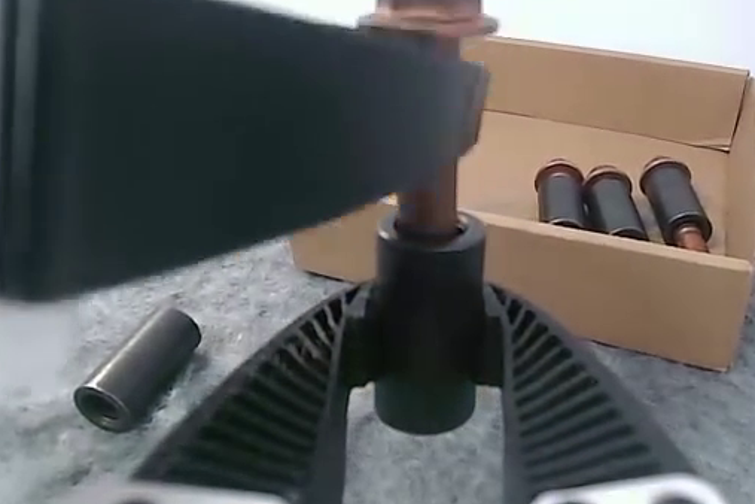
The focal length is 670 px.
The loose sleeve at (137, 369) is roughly 2 centimetres across.
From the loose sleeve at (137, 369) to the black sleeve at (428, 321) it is 13 centimetres.
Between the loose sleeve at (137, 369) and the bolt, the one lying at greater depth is the loose sleeve.
